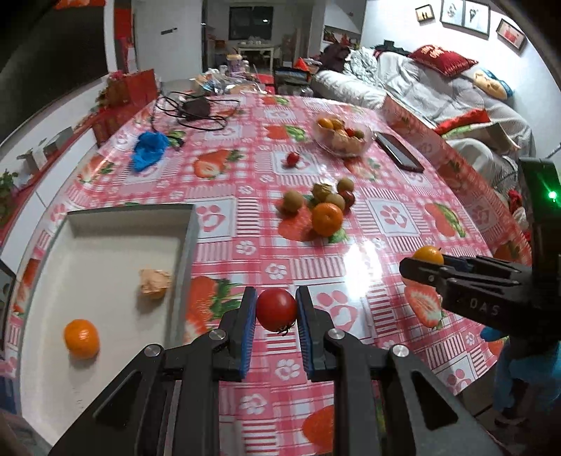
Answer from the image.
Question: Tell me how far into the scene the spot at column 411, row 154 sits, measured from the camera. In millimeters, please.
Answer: approximately 399 mm

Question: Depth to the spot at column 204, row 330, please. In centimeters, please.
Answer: approximately 16.4 cm

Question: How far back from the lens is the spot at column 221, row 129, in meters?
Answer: approximately 0.397 m

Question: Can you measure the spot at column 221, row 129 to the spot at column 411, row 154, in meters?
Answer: approximately 0.428 m

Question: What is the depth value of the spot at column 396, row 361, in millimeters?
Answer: approximately 57 mm

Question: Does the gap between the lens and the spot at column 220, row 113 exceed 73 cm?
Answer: no

